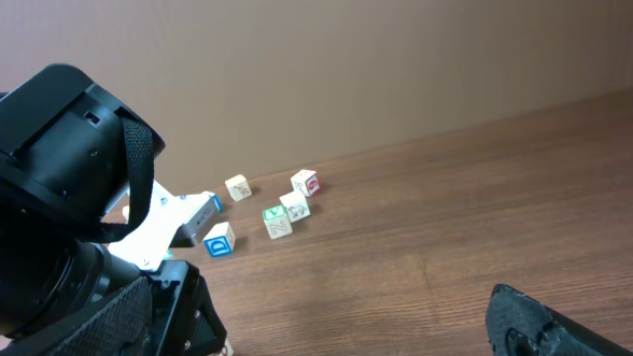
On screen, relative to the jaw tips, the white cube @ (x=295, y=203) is higher.
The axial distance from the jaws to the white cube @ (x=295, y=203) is 13.4 inches.
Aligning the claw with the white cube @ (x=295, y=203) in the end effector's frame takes 1.4 inches left and 6.4 inches down.
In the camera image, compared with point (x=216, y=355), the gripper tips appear higher.
